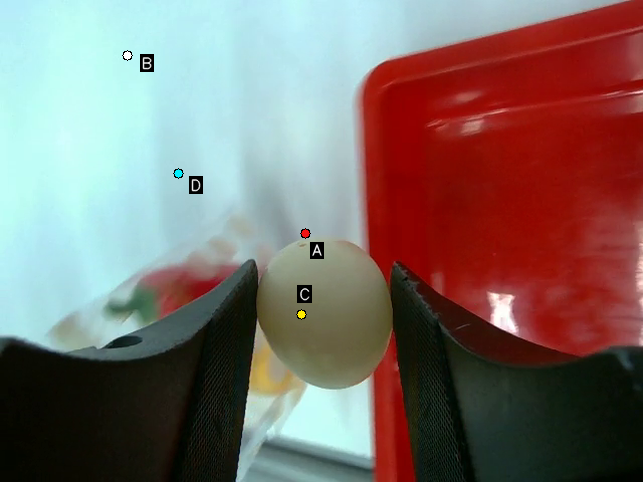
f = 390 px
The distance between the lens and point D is 0.403 metres.
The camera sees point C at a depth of 0.130 metres.
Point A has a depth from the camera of 0.336 metres.
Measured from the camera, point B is 0.434 metres away.
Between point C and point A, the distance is 0.208 metres.
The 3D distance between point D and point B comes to 0.155 metres.
